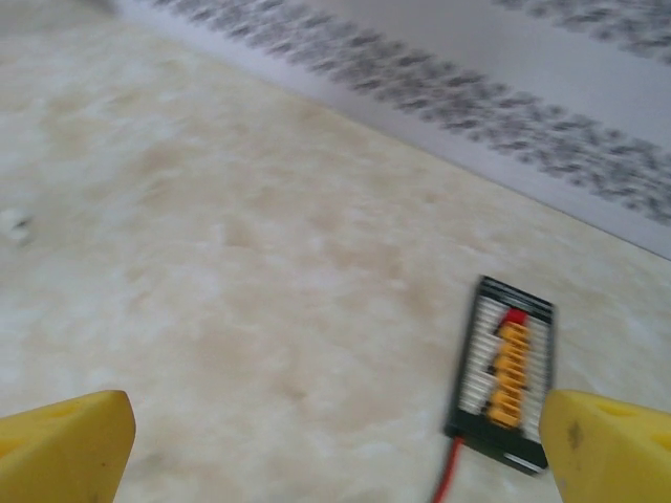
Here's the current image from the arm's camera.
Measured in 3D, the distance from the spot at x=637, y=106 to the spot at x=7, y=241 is 21.8 in.
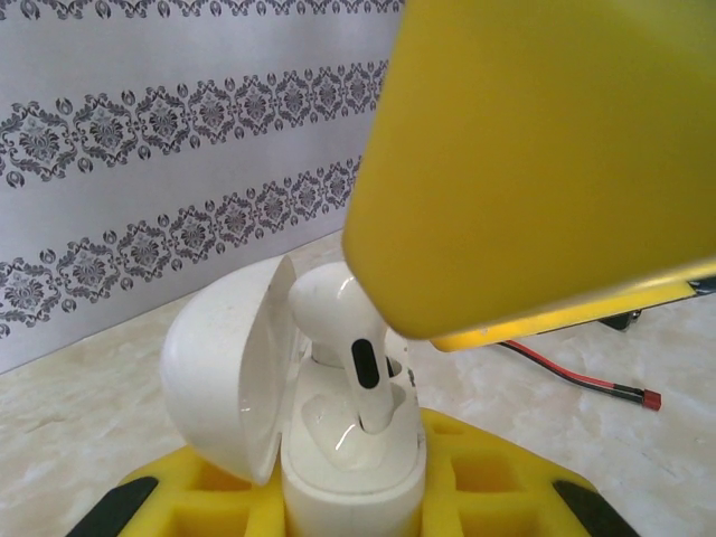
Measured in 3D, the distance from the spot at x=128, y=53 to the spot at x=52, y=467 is 15.0 in.
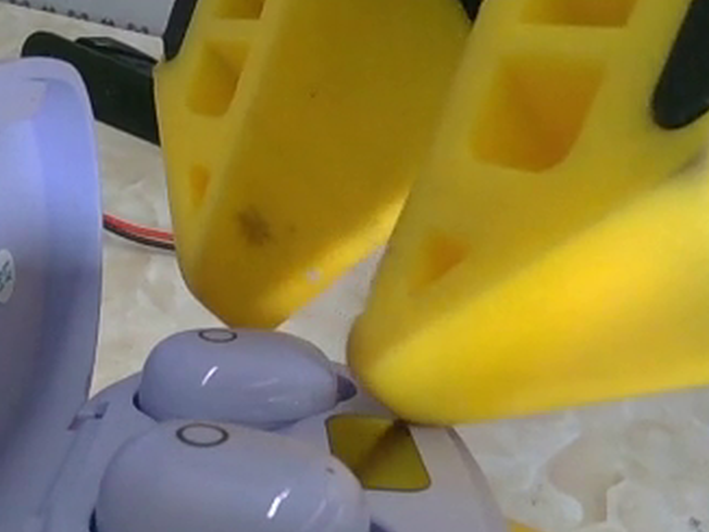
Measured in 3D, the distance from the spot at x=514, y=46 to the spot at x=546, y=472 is 11.6 in.
